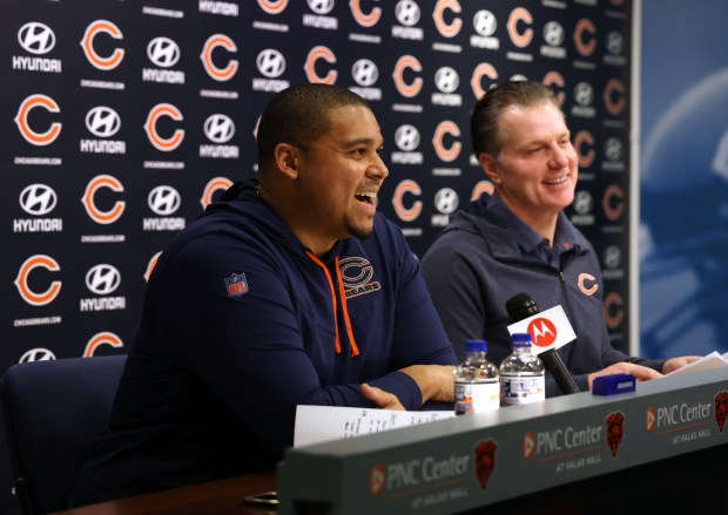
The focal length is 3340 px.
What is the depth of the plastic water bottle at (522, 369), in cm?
499.3
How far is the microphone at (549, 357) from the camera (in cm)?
506.2
